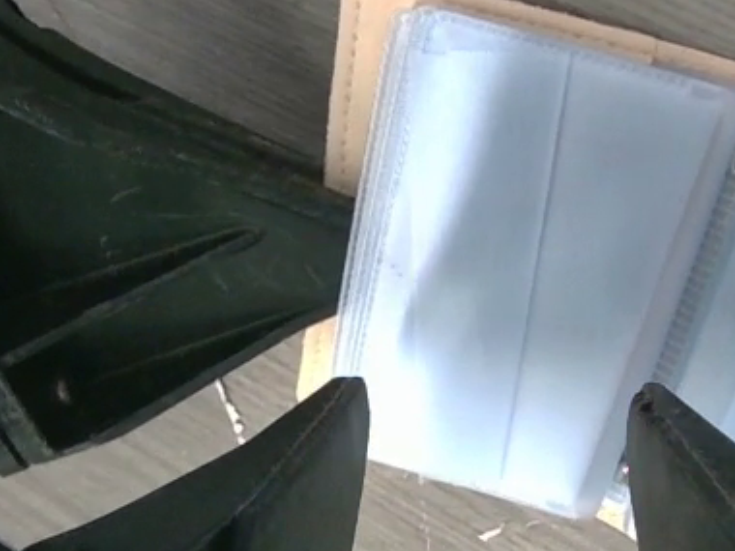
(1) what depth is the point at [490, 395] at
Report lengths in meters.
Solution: Its depth is about 0.169 m.
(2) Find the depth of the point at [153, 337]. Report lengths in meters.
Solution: It's about 0.164 m away.
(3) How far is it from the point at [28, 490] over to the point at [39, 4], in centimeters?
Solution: That's roughly 15.4 cm.
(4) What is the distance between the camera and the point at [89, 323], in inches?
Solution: Maybe 6.0 in.
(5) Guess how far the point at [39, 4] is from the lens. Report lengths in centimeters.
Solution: Close to 22.1 cm.
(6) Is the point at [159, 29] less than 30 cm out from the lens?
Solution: yes
